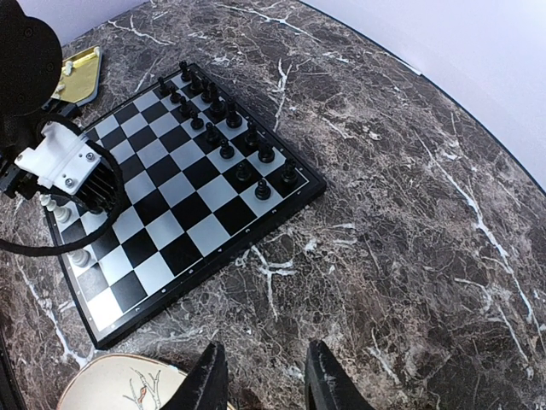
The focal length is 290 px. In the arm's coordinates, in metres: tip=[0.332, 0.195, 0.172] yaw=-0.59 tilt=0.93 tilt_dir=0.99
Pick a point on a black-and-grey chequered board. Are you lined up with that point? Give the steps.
Black-and-grey chequered board: pixel (190, 218)
Going straight down, the gripper lands at: (271, 350)
Offset right in the picture ≈ -0.077 m
Offset up in the picture ≈ 0.123 m
Picture right, in the arm's axes = (cos(yaw), sin(yaw)) = (cos(-0.59), sin(-0.59)) = (0.831, -0.556)
Picture up, in the arm's axes = (-sin(yaw), cos(yaw)) = (0.556, 0.831)
Move = offset right * picture right + offset up * picture up = -0.077 * (0.831, -0.556) + 0.123 * (0.556, 0.831) = (0.004, 0.145) m
Target = tip + move = (0.332, 0.195) + (0.004, 0.145) = (0.336, 0.340) m
Distance to move = sqrt(0.004^2 + 0.145^2) = 0.145 m
Lined up (within 0.02 m)? 0.145 >= 0.02, so no
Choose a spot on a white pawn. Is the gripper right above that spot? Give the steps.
White pawn: pixel (61, 213)
Going straight down, the gripper lands at: (271, 350)
Offset right in the picture ≈ -0.235 m
Offset up in the picture ≈ 0.125 m
Picture right, in the arm's axes = (cos(yaw), sin(yaw)) = (cos(-0.59), sin(-0.59)) = (0.831, -0.556)
Picture up, in the arm's axes = (-sin(yaw), cos(yaw)) = (0.556, 0.831)
Move = offset right * picture right + offset up * picture up = -0.235 * (0.831, -0.556) + 0.125 * (0.556, 0.831) = (-0.126, 0.235) m
Target = tip + move = (0.332, 0.195) + (-0.126, 0.235) = (0.206, 0.430) m
Distance to move = sqrt((-0.126)^2 + 0.235^2) = 0.267 m
Lined up (within 0.02 m)? 0.267 >= 0.02, so no
